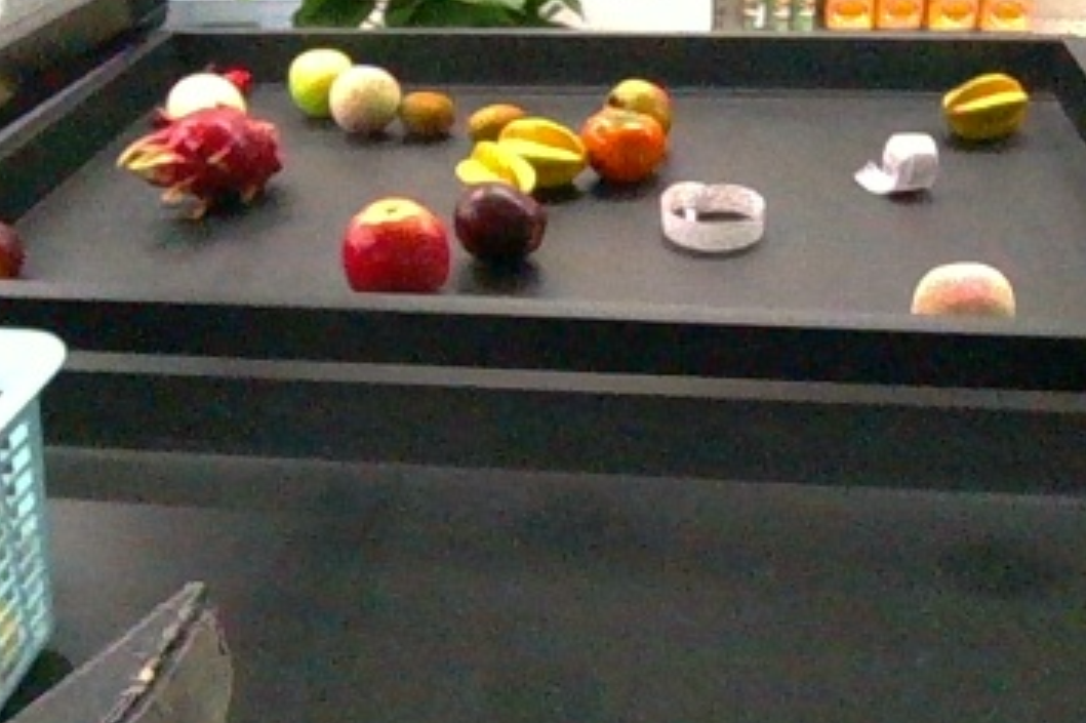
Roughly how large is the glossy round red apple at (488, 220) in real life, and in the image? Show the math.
Physical span ≈ 7.9 cm
Opposite edges: (457, 212), (544, 234)
Span in pixels = sqrt((544 - 457)^2 + (234 - 212)^2) = 90 px
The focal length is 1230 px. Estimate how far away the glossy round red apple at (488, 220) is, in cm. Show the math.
Distance from the camera = focal length * physical span / span in pixels = 1230 * 7.9 / 90 = 108.0 cm
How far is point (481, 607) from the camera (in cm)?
72.3
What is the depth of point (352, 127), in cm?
135.7
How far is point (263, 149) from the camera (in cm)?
121.2
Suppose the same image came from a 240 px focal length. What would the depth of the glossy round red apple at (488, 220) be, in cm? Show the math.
Distance from the camera = focal length * physical span / span in pixels = 240 * 7.9 / 90 = 21.1 cm
